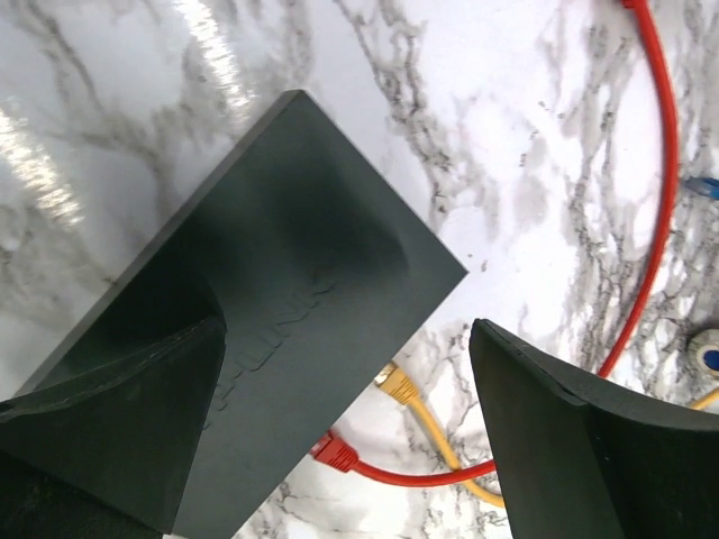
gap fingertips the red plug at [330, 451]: 0.08 m
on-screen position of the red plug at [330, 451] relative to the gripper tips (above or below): below
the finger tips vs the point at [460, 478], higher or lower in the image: higher
